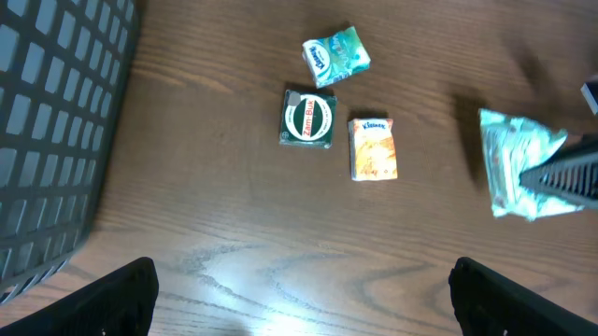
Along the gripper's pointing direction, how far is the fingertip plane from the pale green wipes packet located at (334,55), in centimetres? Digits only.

30.9

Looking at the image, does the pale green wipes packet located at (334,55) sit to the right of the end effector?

Yes

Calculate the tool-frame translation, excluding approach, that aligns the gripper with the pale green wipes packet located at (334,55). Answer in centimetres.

right by 3.9, up by 3.5

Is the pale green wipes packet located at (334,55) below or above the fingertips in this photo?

Above

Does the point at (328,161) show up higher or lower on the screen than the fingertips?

Higher

